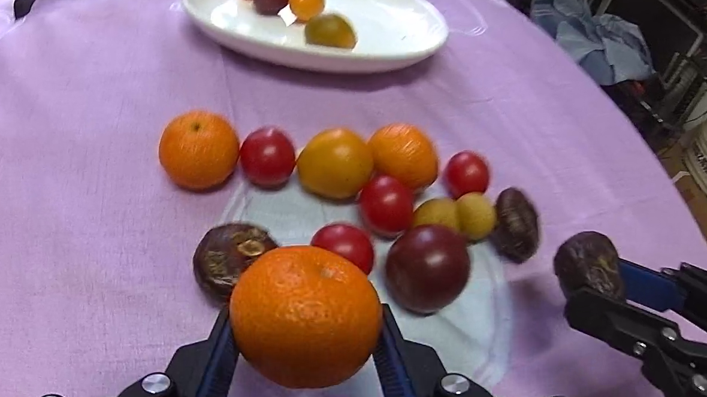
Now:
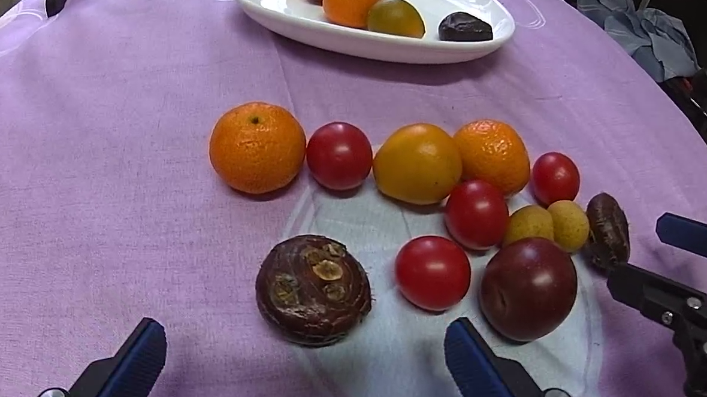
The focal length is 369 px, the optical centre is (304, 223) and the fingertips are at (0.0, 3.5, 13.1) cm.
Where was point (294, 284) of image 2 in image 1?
[222, 258]
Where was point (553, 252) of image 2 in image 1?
[448, 237]
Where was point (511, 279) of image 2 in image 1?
[407, 259]
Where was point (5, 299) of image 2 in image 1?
out of view
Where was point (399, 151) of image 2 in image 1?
[316, 152]
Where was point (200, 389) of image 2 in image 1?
[149, 350]
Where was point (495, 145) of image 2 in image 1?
[403, 146]
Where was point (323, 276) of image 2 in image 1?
[246, 253]
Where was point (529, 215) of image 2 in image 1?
[434, 206]
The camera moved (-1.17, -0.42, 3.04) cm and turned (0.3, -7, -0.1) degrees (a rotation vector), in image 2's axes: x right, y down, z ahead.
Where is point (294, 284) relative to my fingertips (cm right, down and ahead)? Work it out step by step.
Same point in image 1: (222, 258)
Lens distortion: small
Corrected for the turn = (222, 258) rotated by (-0.3, 7, 0.1) degrees = (268, 259)
Parallax in x = 268 - 294 = -26 px
Pixels from centre = 268 - 304 = -36 px
Depth = (focal length * move right - pixels from centre * move ahead) / parallax = (369 * (-1.17) - (-36) * 3.04) / (-26) = (-431.73 - (-109.44)) / (-26) = -322.29 / (-26) = 12.4 cm
Right of the camera = (x - centre x) * depth / focal length = (294 - 304) * 12.4 / 369 = -0.3 cm
Down from the camera = (y - centre y) * depth / focal length = (284 - 223) * 12.4 / 369 = 2.0 cm
From the fingertips = (right, down, depth) - fingertips = (-0.3, 2.0, 12.4) - (0.0, 3.5, 13.1) = (-0.3, -1.5, -0.7) cm
Would closing now pinch that exact spot? maybe
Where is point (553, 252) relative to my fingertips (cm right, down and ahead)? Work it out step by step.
Same point in image 1: (448, 237)
Lens distortion: too large to triangulate
Depth ≈ 11.3 cm
Right of the camera ≈ 9.2 cm
Down from the camera ≈ 1.1 cm
From the fingertips = (right, down, depth) - fingertips = (9.2, 1.1, 11.3) - (0.0, 3.5, 13.1) = (9.2, -2.4, -1.8) cm
Would closing now pinch that exact spot? no
